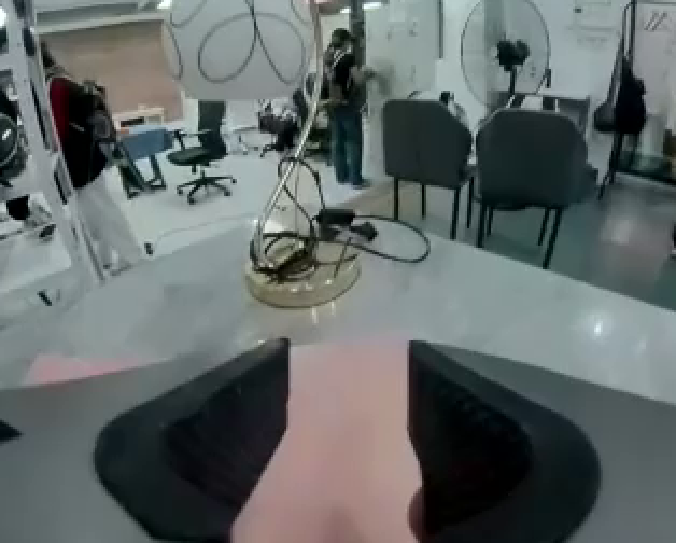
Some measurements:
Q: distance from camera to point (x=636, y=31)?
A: Looks like 147.3 cm.
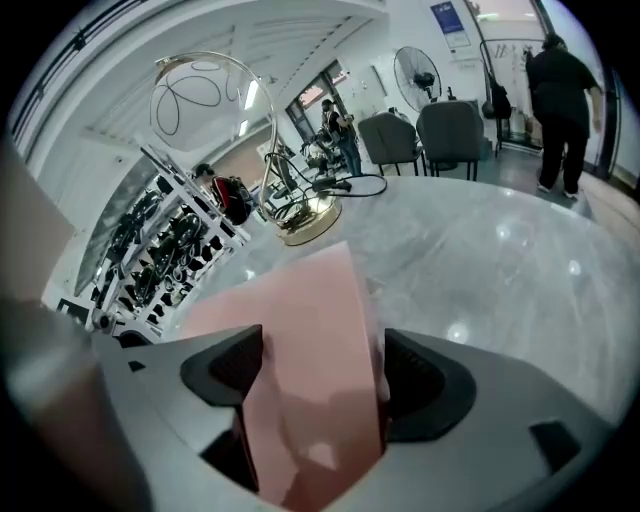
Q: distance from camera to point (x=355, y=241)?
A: Looks like 21.3 cm.
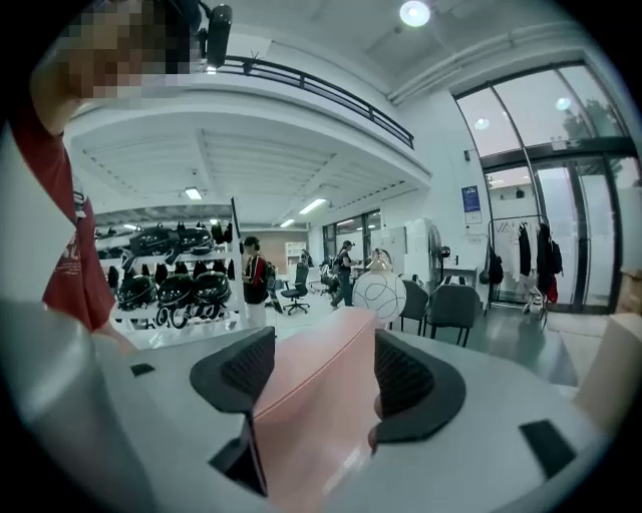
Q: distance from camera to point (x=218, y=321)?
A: Looks like 149.0 cm.
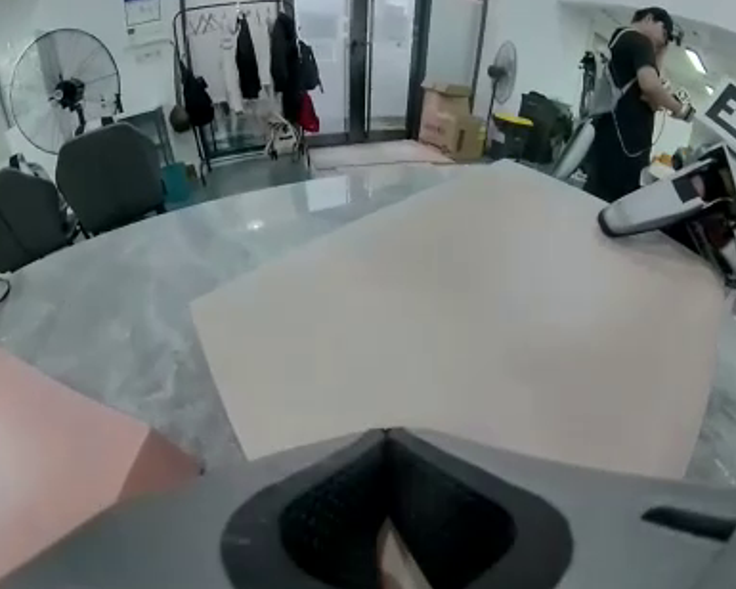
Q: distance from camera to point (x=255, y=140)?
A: Looks like 286.7 cm.
